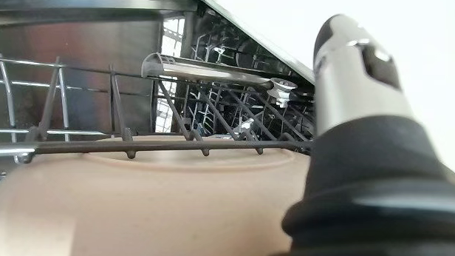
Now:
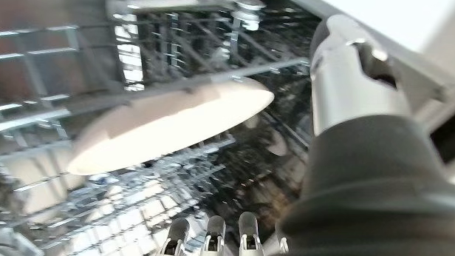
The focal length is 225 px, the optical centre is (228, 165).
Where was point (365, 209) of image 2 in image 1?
on the gripper
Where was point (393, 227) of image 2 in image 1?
on the gripper
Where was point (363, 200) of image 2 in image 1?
on the gripper
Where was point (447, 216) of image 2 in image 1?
on the gripper
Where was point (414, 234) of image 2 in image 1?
on the gripper
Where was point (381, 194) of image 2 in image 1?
on the gripper
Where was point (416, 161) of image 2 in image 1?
on the gripper
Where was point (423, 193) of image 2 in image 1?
on the gripper
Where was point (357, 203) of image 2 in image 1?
on the gripper
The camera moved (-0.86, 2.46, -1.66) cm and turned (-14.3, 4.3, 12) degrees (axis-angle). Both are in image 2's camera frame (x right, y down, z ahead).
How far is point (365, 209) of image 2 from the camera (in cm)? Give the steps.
Match in image 1: it moves with the camera, so can't triangulate
Depth by eye ≈ 4.6 cm
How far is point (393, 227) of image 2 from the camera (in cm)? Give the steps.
Match in image 1: it moves with the camera, so can't triangulate
Depth by eye ≈ 4.5 cm
